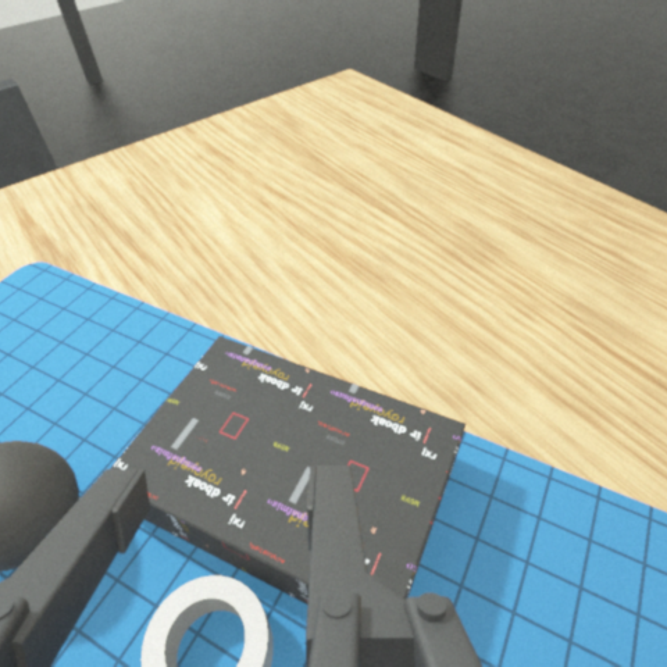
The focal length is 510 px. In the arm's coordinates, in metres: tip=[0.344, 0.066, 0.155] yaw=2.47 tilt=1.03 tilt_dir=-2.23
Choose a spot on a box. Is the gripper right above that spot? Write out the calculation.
Box: pixel (264, 450)
Spot straight below the gripper: (283, 618)
Offset right in the picture ≈ -0.008 m
Offset up in the picture ≈ 0.063 m
Picture right, in the arm's axes = (cos(yaw), sin(yaw)) = (cos(2.47), sin(2.47)) = (-0.783, 0.622)
Picture up, in the arm's axes = (-sin(yaw), cos(yaw)) = (-0.622, -0.783)
Move = offset right · picture right + offset up · picture up = -0.008 · (-0.783, 0.622) + 0.063 · (-0.622, -0.783) = (-0.033, -0.054) m
Goal = tip + move = (0.344, 0.066) + (-0.033, -0.054) = (0.311, 0.012) m
Distance to move = √((-0.033)² + (-0.054)²) = 0.063 m
Lined up (within 0.02 m)? 0.063 ≥ 0.02, so no
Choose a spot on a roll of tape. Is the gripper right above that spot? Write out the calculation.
Roll of tape: pixel (200, 605)
Spot straight below the gripper: (283, 618)
Offset right in the picture ≈ -0.033 m
Offset up in the picture ≈ 0.003 m
Picture right, in the arm's axes = (cos(yaw), sin(yaw)) = (cos(2.47), sin(2.47)) = (-0.783, 0.622)
Picture up, in the arm's axes = (-sin(yaw), cos(yaw)) = (-0.622, -0.783)
Move = offset right · picture right + offset up · picture up = -0.033 · (-0.783, 0.622) + 0.003 · (-0.622, -0.783) = (0.024, -0.023) m
Goal = tip + move = (0.344, 0.066) + (0.024, -0.023) = (0.368, 0.043) m
Distance to move = √(0.024² + (-0.023)²) = 0.033 m
Lined up (within 0.02 m)? 0.033 ≥ 0.02, so no
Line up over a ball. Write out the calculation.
Ball: pixel (2, 505)
Spot straight below the gripper: (283, 618)
Offset right in the picture ≈ -0.112 m
Offset up in the picture ≈ 0.031 m
Picture right, in the arm's axes = (cos(yaw), sin(yaw)) = (cos(2.47), sin(2.47)) = (-0.783, 0.622)
Picture up, in the arm's axes = (-sin(yaw), cos(yaw)) = (-0.622, -0.783)
Move = offset right · picture right + offset up · picture up = -0.112 · (-0.783, 0.622) + 0.031 · (-0.622, -0.783) = (0.068, -0.094) m
Goal = tip + move = (0.344, 0.066) + (0.068, -0.094) = (0.412, -0.028) m
Distance to move = √(0.068² + (-0.094)²) = 0.116 m
Lined up already (within 0.02 m)? 0.116 ≥ 0.02, so no
